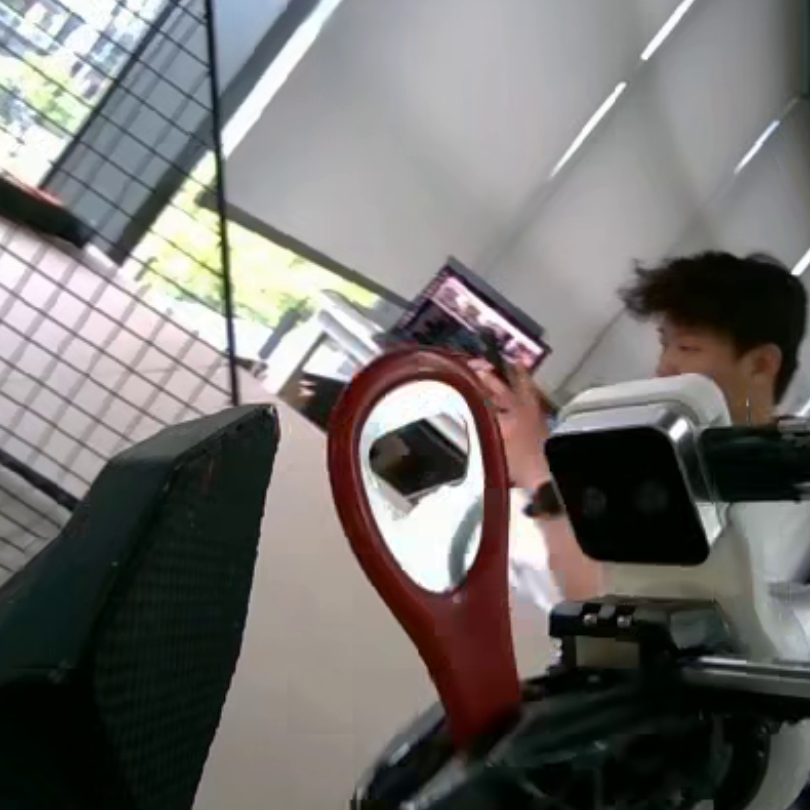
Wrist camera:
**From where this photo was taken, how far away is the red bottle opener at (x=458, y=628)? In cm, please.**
14.1

